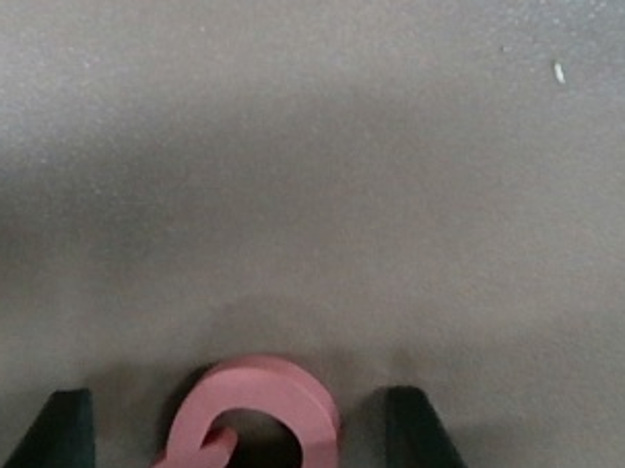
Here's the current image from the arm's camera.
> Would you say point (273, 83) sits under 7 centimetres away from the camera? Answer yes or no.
No.
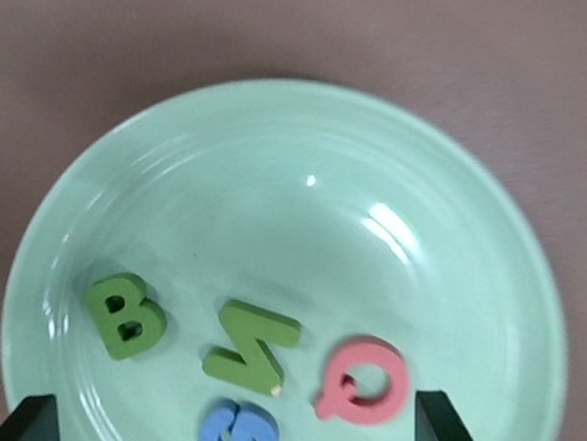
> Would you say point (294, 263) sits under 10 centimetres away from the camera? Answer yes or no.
No.
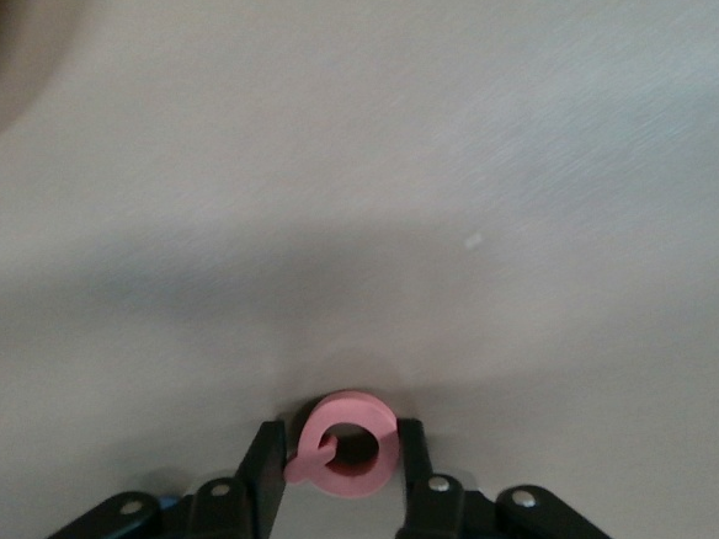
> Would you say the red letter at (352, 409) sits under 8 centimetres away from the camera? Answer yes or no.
No.
